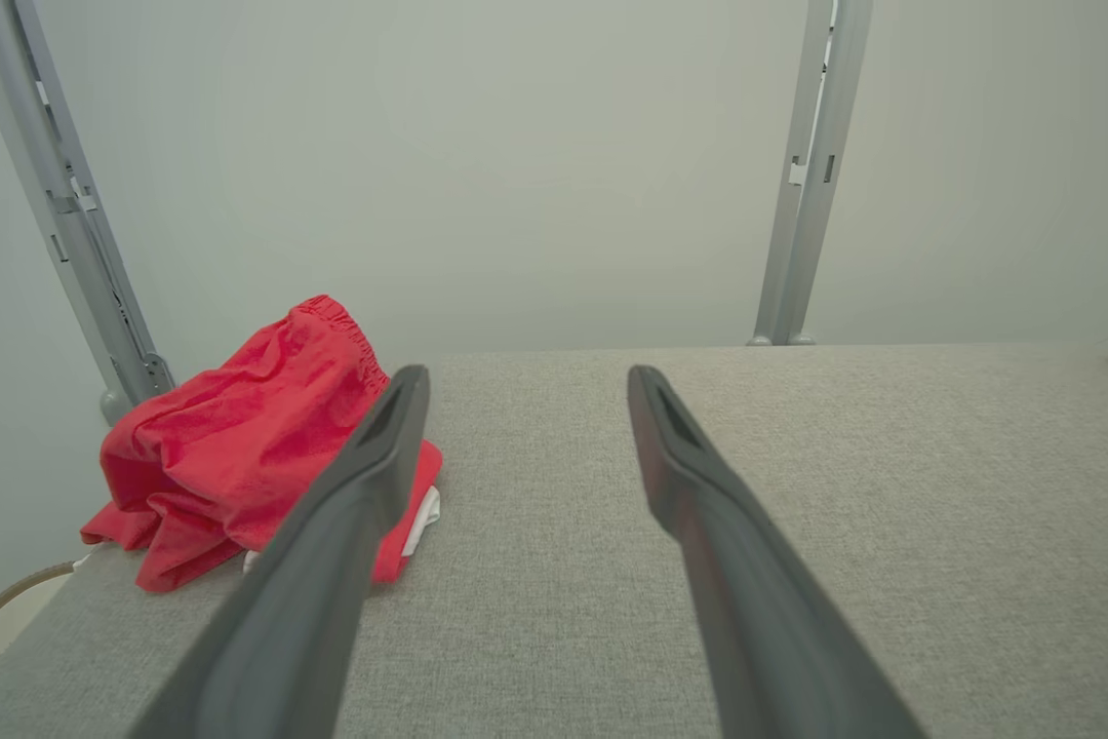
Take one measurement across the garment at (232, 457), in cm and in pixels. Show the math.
True size: about 20.1 cm
Edges: (100, 540), (378, 366)
Size in the image = sqrt((378 - 100)^2 + (540 - 366)^2) = 328 px
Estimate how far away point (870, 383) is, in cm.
38.1
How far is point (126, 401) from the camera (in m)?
0.693
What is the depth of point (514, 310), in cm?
75.3
